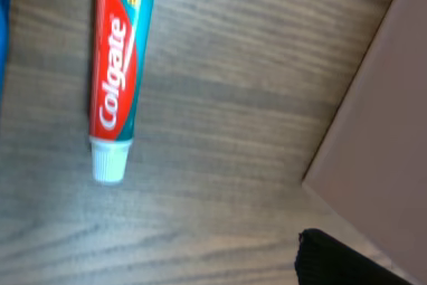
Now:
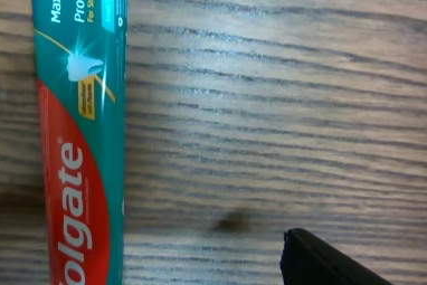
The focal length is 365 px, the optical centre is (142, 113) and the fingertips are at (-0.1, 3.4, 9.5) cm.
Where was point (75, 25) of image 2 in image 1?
out of view
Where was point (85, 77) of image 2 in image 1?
out of view
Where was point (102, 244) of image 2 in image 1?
[130, 87]
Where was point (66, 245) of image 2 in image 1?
[108, 84]
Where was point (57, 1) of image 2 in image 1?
out of view
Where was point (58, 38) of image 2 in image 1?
out of view
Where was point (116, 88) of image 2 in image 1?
out of view
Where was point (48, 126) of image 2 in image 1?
[104, 6]
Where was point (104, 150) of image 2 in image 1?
[139, 28]
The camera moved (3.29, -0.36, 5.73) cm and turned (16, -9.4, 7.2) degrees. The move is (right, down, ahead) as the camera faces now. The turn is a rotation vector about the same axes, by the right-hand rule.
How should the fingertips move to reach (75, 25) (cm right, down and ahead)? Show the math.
Same point in image 1: out of view, so can't triangulate
Estimated depth ≈ 10.1 cm
Right of the camera = (x - centre x) × depth / focal length = (75 - 142) × 10.1 / 365 = -1.9 cm
Down from the camera = (y - centre y) × depth / focal length = (25 - 113) × 10.1 / 365 = -2.4 cm
From the fingertips = (right, down, depth) - fingertips = (-1.9, -2.4, 10.1) - (-0.1, 3.4, 9.5) = (-1.8, -5.8, 0.6) cm
Between the fingers? no
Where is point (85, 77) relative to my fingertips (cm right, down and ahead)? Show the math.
Same point in image 1: out of view, so can't triangulate
Estimated depth ≈ 9.9 cm
Right of the camera = (x - centre x) × depth / focal length = (85 - 142) × 9.9 / 365 = -1.5 cm
Down from the camera = (y - centre y) × depth / focal length = (77 - 113) × 9.9 / 365 = -1.0 cm
From the fingertips = (right, down, depth) - fingertips = (-1.5, -1.0, 9.9) - (-0.1, 3.4, 9.5) = (-1.4, -4.4, 0.4) cm
Between the fingers? no
